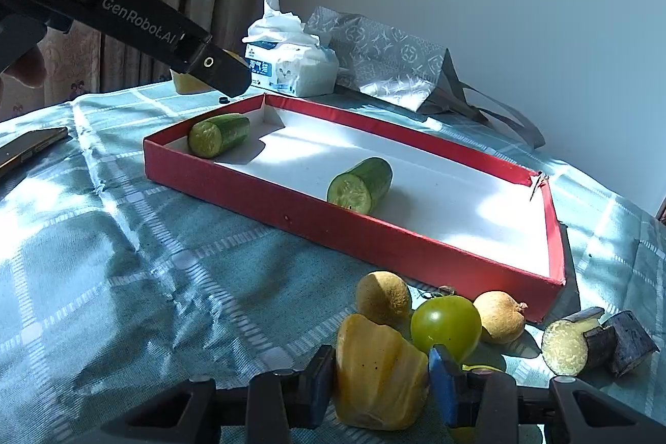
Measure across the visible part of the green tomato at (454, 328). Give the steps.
Physical size ~ 3.4 cm
Edge pixels: (413, 314), (479, 337)
Size in the image = sqrt((479 - 413)**2 + (337 - 314)**2) = 70 px
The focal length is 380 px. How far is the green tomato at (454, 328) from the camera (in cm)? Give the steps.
Depth = focal length * physical size / size in the image = 380 * 3.4 / 70 = 18.5 cm
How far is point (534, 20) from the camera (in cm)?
63.6
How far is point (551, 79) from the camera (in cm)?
66.9
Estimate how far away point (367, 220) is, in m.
0.218
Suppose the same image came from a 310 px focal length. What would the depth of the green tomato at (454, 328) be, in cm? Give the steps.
Depth = focal length * physical size / size in the image = 310 * 3.4 / 70 = 15.1 cm
